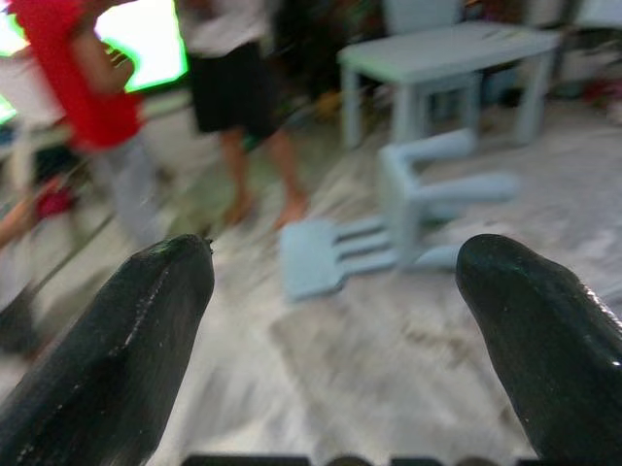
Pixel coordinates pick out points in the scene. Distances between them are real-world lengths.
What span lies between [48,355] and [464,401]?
96.7 cm

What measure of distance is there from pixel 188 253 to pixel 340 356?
0.960 meters

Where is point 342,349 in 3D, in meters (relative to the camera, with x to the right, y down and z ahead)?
(0.073, 0.295, 1.008)

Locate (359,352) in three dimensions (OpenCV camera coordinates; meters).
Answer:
(0.114, 0.299, 0.996)

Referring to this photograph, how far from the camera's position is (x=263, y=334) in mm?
1064

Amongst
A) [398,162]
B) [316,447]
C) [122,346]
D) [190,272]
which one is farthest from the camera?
[398,162]

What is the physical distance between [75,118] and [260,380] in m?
0.759

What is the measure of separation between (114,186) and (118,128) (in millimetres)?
168

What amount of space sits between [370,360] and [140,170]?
77.3 centimetres

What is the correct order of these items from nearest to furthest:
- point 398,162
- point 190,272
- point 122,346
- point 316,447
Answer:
point 122,346, point 190,272, point 316,447, point 398,162

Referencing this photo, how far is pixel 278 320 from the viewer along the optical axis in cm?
109.9

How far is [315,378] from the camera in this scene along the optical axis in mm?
955

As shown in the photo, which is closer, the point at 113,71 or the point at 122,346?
the point at 122,346

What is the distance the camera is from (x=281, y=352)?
39.98 inches

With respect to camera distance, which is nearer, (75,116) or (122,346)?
(122,346)

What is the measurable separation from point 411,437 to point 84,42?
3.602ft

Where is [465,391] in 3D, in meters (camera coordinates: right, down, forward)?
(0.343, 0.358, 0.895)

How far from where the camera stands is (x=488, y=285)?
89 millimetres

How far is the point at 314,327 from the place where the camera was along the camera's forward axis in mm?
1070

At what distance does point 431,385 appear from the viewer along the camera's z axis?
912 millimetres

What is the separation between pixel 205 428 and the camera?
2.898 ft

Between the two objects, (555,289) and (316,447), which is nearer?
(555,289)

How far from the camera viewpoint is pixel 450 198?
0.997 metres
